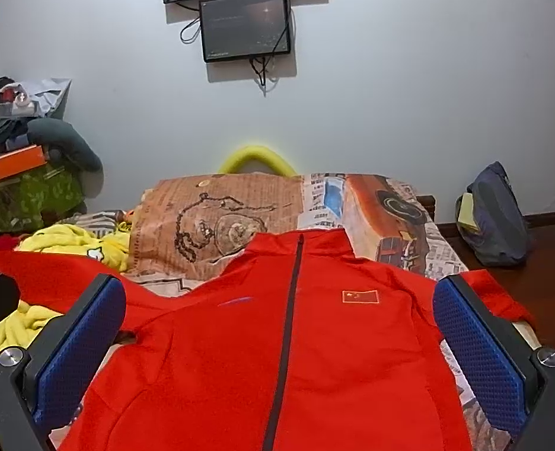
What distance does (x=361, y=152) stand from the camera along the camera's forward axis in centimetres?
159.5

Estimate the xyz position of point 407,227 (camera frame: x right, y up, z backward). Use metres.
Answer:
(0.304, -0.009, -0.823)

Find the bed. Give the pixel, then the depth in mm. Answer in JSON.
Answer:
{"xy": [412, 240], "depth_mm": 773}

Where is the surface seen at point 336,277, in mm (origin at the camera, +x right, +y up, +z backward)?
(100, -90, -612)

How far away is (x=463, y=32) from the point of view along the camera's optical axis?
1.295m

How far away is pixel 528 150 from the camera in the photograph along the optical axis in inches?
58.60

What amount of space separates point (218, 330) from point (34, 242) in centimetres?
51.6

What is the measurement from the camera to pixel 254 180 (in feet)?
3.283

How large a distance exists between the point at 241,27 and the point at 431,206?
1021 mm

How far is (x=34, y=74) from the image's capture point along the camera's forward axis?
5.046 ft

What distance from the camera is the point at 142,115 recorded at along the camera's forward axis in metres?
1.606

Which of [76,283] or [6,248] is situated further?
[6,248]

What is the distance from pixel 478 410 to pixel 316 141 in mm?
1398

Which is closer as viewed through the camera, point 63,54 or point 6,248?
point 6,248

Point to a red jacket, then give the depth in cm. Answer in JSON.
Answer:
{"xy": [287, 383], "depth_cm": 40.3}

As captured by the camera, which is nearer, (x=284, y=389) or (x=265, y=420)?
(x=265, y=420)

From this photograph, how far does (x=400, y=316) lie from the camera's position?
500 mm

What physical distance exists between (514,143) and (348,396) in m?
1.658

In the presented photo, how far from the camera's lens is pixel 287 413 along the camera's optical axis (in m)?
0.349
